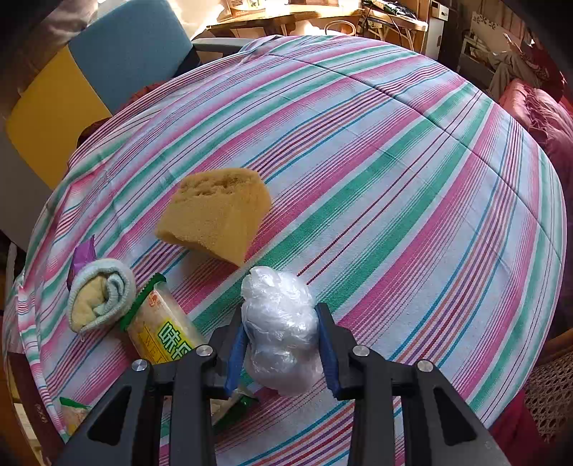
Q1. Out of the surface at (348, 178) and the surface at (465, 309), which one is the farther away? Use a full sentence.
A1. Out of the surface at (348, 178) and the surface at (465, 309), the one further from the camera is the surface at (348, 178).

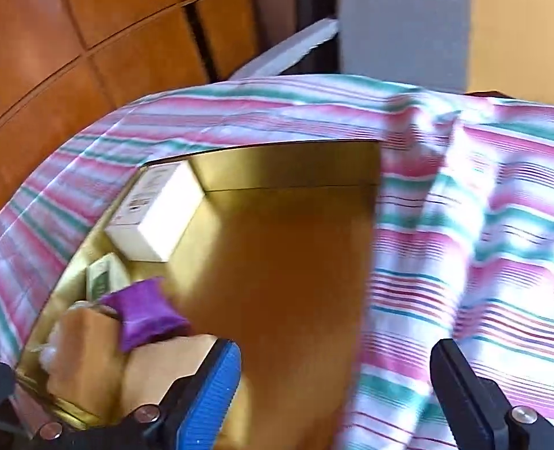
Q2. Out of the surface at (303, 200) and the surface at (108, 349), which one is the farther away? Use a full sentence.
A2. Out of the surface at (303, 200) and the surface at (108, 349), the one further from the camera is the surface at (303, 200).

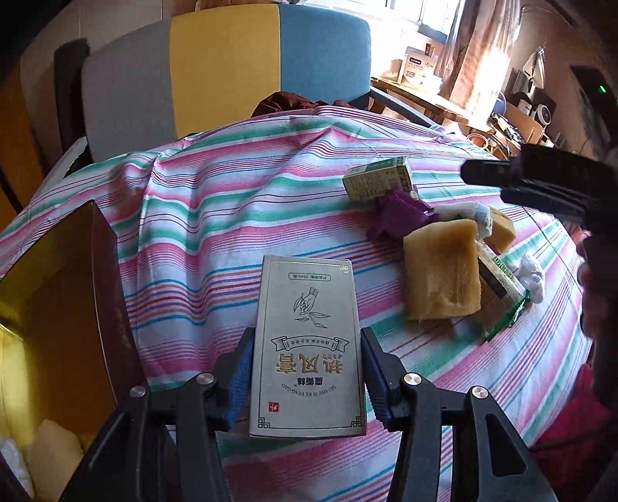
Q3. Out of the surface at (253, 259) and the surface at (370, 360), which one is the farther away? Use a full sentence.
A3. Out of the surface at (253, 259) and the surface at (370, 360), the one further from the camera is the surface at (253, 259).

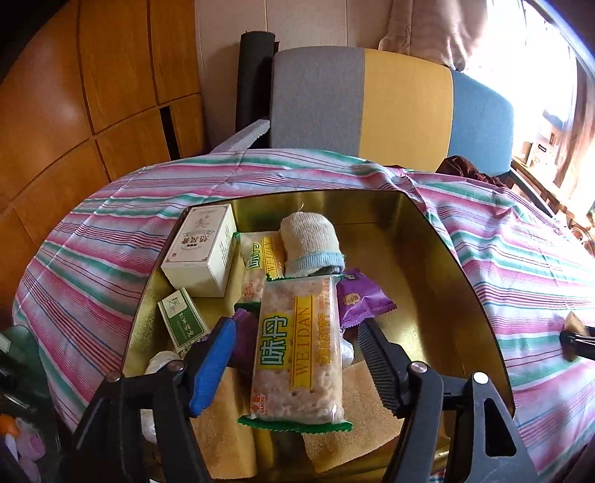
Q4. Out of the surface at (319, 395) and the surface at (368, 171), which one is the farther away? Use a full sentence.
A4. Out of the surface at (319, 395) and the surface at (368, 171), the one further from the camera is the surface at (368, 171).

